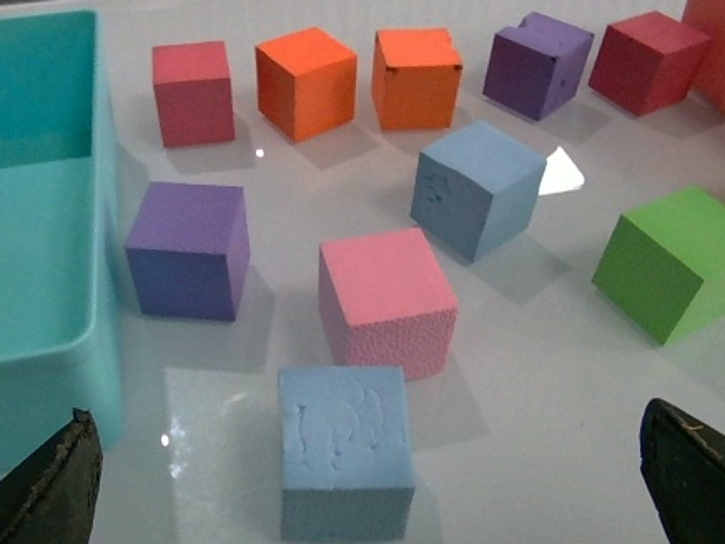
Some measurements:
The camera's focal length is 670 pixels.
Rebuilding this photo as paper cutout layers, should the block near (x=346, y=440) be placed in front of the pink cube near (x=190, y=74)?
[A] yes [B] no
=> A
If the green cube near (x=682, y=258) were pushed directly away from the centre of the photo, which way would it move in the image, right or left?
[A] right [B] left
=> A
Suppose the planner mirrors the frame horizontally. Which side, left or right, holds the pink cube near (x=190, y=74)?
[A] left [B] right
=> B
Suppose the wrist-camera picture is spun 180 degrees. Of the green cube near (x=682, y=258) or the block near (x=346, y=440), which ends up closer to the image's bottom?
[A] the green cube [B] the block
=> A
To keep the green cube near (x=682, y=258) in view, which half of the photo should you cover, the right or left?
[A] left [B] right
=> A
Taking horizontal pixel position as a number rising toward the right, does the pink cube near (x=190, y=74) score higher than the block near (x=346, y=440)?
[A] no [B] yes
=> A
